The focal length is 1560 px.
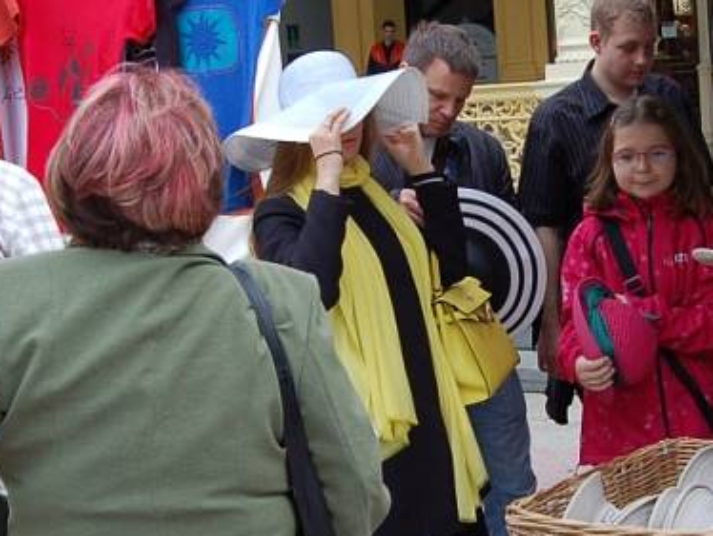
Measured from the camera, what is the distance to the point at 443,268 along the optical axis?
3.60 meters

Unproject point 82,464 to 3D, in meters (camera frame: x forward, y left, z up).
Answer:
(2.07, 0.36, -0.26)

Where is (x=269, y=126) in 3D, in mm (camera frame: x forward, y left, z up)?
(3318, 181, 297)

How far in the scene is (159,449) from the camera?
81.3 inches

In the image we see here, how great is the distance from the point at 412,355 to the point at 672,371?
2.12 ft

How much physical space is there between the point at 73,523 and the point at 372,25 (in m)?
14.7

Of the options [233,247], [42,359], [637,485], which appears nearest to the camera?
[42,359]

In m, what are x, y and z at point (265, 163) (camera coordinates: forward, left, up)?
(3.58, 0.20, 0.24)

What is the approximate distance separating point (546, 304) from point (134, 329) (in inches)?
83.7

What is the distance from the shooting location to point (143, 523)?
207 centimetres

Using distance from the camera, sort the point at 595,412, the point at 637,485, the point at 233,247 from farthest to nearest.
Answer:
the point at 233,247 > the point at 595,412 > the point at 637,485

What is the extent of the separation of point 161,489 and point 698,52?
14.6 meters

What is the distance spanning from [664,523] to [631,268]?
1075 millimetres

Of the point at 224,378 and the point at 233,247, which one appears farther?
the point at 233,247

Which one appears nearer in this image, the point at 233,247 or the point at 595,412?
the point at 595,412

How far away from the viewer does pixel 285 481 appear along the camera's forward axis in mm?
2168

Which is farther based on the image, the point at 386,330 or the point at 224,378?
the point at 386,330

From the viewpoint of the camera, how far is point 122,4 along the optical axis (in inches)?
186

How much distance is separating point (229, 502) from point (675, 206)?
1841mm

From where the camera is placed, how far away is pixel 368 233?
3.41 m

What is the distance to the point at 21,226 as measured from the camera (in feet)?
9.03

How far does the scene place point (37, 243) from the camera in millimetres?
2753

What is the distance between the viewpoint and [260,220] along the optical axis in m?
3.36
